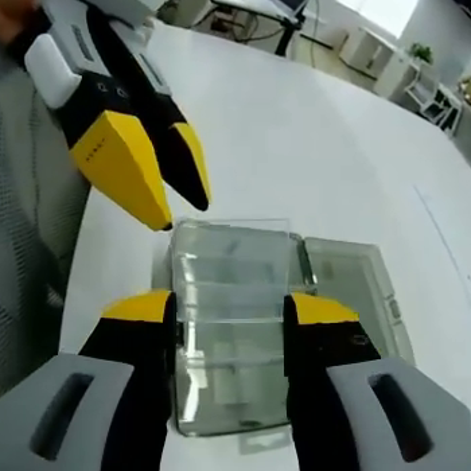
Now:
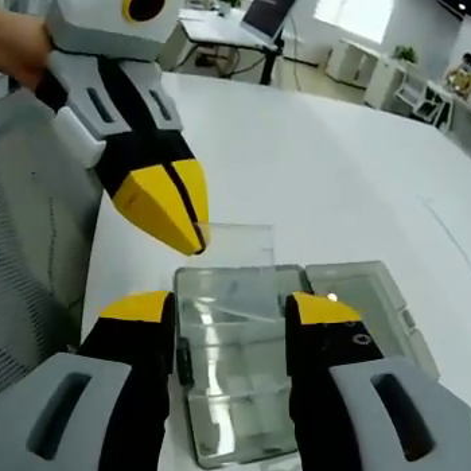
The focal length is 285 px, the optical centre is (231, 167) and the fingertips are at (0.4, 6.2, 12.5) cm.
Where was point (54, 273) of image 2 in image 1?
[44, 219]
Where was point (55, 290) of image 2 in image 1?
[45, 236]
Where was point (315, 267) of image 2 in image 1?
[312, 239]
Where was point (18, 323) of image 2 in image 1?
[3, 265]
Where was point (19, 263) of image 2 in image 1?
[12, 205]
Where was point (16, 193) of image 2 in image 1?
[17, 130]
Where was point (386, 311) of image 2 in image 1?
[374, 297]
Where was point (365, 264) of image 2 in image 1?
[359, 246]
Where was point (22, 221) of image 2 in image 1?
[19, 161]
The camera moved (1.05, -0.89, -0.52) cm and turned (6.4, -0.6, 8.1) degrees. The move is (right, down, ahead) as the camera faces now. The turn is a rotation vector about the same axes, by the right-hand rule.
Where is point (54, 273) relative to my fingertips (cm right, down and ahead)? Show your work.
Match in image 1: (44, 219)
Lens distortion: too large to triangulate
Depth ~ 23.9 cm
Right of the camera ~ -18.3 cm
Down from the camera ~ 11.0 cm
Offset = (right, down, depth) - fingertips = (-18.3, 11.0, 23.9) - (0.4, 6.2, 12.5) = (-18.7, 4.8, 11.4) cm
Is that point where the fingertips would close? no
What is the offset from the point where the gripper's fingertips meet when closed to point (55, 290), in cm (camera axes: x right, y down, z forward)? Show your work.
Match in image 1: (45, 236)
Lens distortion: too large to triangulate
Depth ~ 23.4 cm
Right of the camera ~ -18.1 cm
Down from the camera ~ 12.7 cm
Offset = (right, down, depth) - fingertips = (-18.1, 12.7, 23.4) - (0.4, 6.2, 12.5) = (-18.5, 6.5, 10.9) cm
Is that point where the fingertips would close? no
